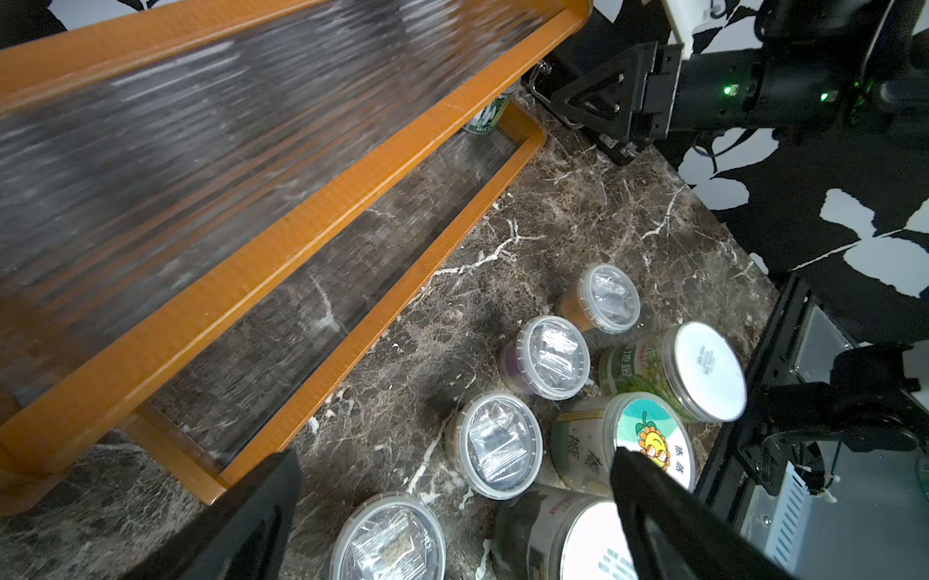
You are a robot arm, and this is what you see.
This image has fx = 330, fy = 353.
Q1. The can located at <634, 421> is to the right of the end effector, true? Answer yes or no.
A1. Yes.

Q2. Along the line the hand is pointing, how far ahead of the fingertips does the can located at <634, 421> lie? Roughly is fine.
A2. 13 cm ahead.

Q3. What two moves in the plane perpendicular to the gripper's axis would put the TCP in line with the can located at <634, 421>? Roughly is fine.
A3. Go 14 cm right and 13 cm down.

